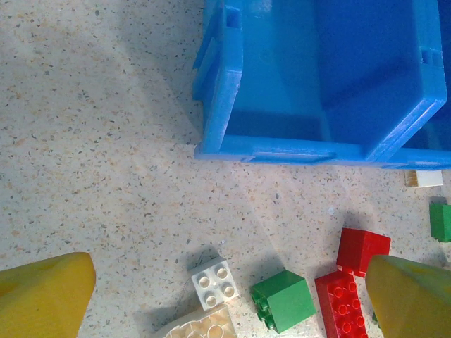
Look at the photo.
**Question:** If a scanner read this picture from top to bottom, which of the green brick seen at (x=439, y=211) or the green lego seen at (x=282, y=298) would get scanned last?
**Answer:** the green lego

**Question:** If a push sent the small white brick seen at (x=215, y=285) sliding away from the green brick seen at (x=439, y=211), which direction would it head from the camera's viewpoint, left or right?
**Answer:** left

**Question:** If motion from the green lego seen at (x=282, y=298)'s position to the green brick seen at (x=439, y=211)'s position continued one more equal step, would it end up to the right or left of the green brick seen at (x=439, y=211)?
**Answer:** right

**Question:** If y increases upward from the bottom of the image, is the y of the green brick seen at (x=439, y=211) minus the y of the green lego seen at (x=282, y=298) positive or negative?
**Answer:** positive

